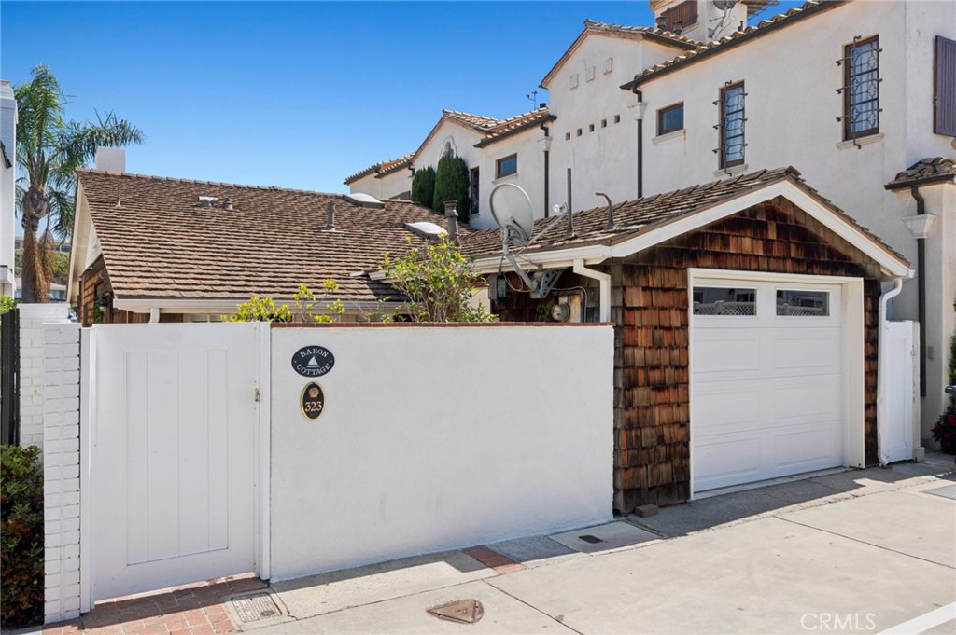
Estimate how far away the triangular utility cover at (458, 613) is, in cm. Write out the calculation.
Opposite edges: (426, 611), (483, 611)
Actual size ≈ 32.9 cm
Size in the image = 483 - 426 = 57 px
Focal length ≈ 720 px
Depth = focal length · actual size / size in the image = 720 · 32.9 / 57 = 415.6 cm
